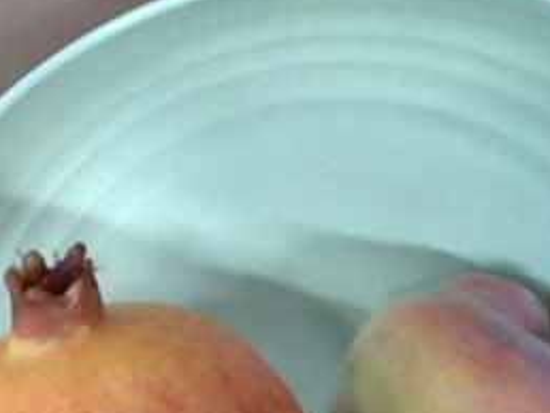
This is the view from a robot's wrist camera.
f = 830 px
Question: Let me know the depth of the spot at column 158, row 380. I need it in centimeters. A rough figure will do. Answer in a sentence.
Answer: The camera is 13 cm from the spot at column 158, row 380.

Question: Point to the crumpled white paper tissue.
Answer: I can't find the crumpled white paper tissue in this picture.

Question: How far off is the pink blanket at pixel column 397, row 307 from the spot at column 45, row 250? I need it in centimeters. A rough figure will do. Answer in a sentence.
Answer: I can't tell, because I don't see any pink blanket.

